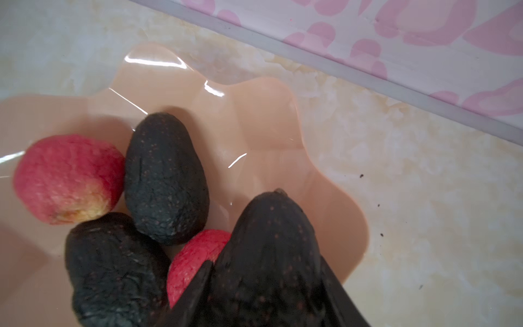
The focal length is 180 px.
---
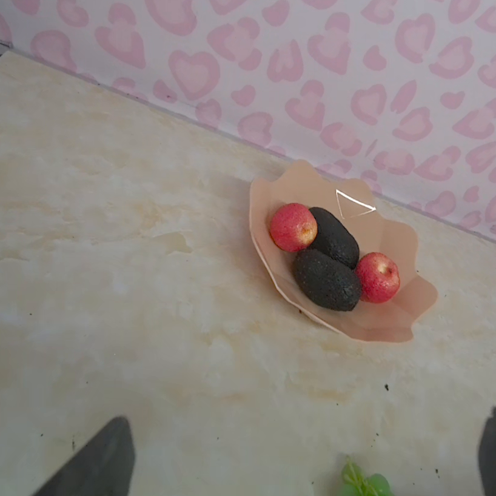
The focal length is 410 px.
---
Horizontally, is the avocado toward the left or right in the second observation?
right
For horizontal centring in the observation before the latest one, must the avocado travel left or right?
right
